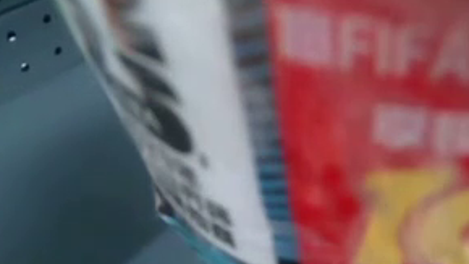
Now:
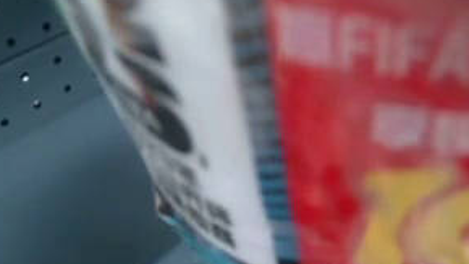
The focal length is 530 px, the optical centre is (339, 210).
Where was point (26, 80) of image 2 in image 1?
[13, 40]
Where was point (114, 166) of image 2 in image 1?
[106, 134]
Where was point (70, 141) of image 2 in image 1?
[60, 107]
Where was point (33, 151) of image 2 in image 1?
[20, 116]
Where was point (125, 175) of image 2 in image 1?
[118, 145]
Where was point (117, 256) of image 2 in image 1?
[110, 231]
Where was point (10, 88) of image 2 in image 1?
out of view
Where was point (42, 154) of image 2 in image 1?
[30, 120]
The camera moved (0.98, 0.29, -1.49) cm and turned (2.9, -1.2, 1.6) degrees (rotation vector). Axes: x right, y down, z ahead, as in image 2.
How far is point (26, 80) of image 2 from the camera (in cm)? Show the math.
In image 1: (13, 40)
Lens distortion: too large to triangulate
Estimated depth ≈ 34.7 cm
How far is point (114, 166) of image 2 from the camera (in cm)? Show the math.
In image 1: (106, 134)
Lens distortion: small
Corrected for the turn = (106, 134) rotated by (-2.9, 1.2, -1.6) degrees = (119, 168)
Shift in x = 119 − 114 = 5 px, too small to triangulate
Estimated depth ≈ 36.2 cm
